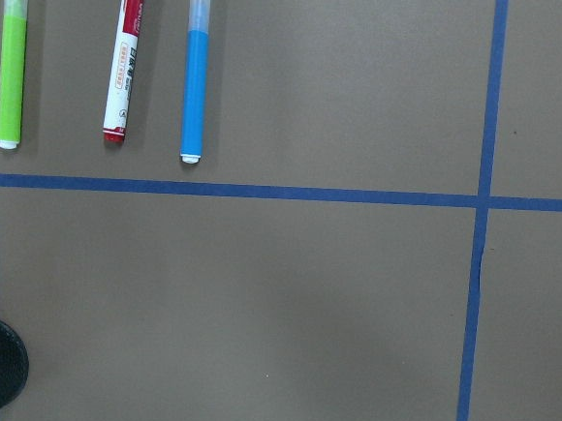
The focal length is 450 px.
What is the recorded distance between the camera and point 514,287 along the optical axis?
0.366 m

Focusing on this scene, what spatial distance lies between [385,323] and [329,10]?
0.255 meters

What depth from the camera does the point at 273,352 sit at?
370 mm

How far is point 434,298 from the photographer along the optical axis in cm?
36.6

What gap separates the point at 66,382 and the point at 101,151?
7.59 inches

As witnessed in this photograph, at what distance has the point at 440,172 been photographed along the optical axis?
1.174 feet

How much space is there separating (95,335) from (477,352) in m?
0.317

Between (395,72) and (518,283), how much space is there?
0.201m

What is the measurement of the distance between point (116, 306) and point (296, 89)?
227 mm

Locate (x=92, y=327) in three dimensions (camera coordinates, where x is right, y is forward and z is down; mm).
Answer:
(-154, 367, 96)

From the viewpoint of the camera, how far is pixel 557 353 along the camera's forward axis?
37.0cm

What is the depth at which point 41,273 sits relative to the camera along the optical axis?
1.194ft

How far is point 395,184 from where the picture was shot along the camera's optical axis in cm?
35.9

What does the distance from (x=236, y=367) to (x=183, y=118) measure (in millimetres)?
206

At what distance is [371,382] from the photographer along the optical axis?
1.220 feet

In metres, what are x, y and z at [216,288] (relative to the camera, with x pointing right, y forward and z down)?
(-0.052, 0.365, 0.064)

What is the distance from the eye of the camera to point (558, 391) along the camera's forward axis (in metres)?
0.373

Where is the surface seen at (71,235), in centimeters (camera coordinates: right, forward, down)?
(-16.7, 36.1, 2.0)

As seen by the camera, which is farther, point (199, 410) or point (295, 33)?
point (199, 410)
